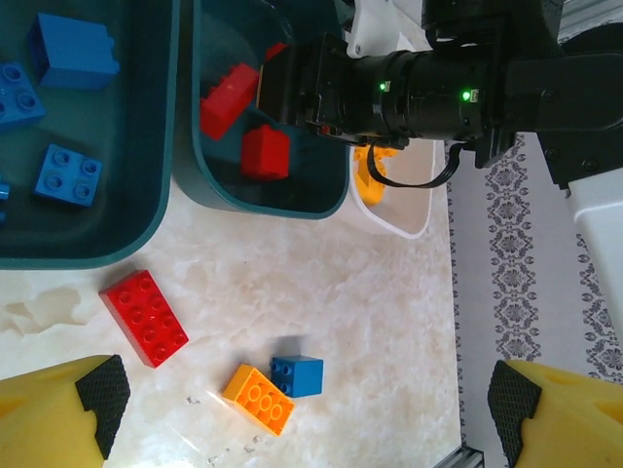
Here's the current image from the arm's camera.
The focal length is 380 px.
[request] Would a person carrying the orange lego at [249, 392] over to the blue lego at [70, 49] have to move it toward the right or the left side of the photo?
[reply] left
[request] With respect to the blue lego at [70, 49], does the orange lego at [249, 392] appear down or up in the frame?
[reply] down
[request] Based on the image, is the orange lego at [249, 392] less than 7.4 centimetres across? Reply YES or NO.
[reply] YES
